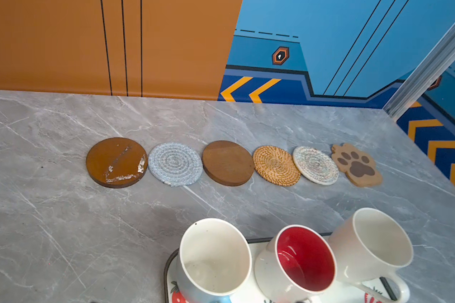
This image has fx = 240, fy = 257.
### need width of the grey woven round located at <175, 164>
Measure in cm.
11 centimeters.

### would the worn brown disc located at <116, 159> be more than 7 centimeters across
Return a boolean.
True

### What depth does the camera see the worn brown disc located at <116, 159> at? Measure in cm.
45 centimeters.

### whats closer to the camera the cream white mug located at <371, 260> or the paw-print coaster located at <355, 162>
The cream white mug.

